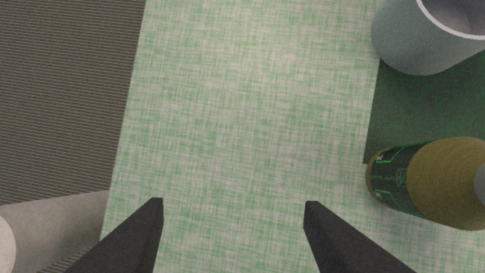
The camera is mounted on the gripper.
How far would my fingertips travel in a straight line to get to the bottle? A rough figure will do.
~14 cm.
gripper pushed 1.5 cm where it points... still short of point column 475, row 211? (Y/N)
Y.
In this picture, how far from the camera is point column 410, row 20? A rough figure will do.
~27 cm.
